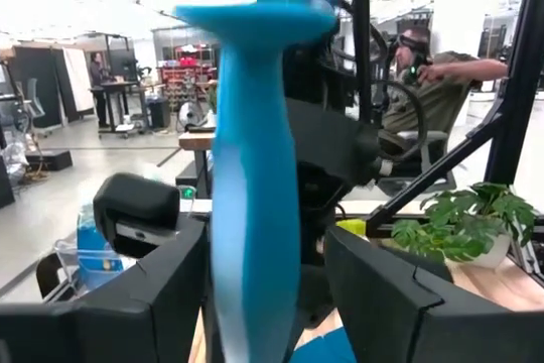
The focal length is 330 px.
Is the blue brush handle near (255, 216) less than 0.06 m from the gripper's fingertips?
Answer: yes
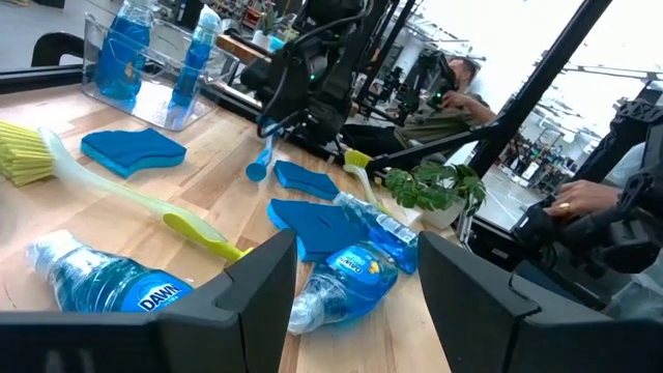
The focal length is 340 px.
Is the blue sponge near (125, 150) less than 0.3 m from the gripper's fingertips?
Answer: no
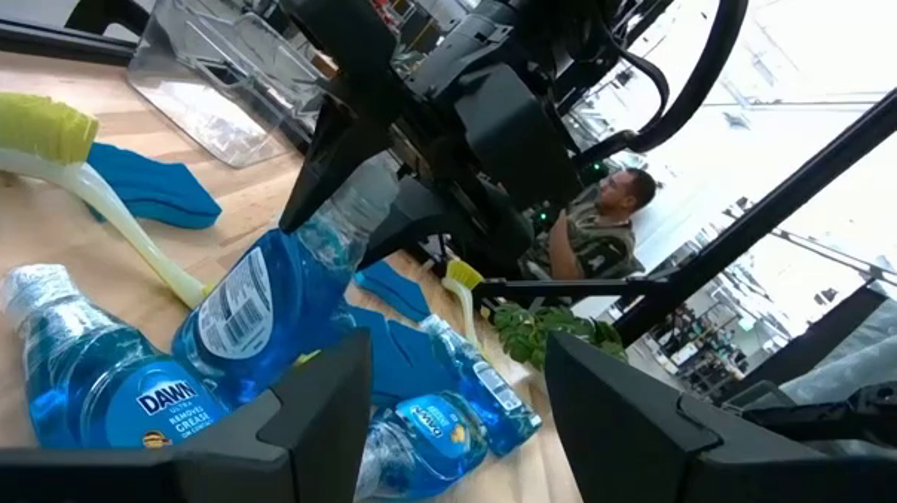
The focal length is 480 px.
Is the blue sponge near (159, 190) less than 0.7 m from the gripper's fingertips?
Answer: yes
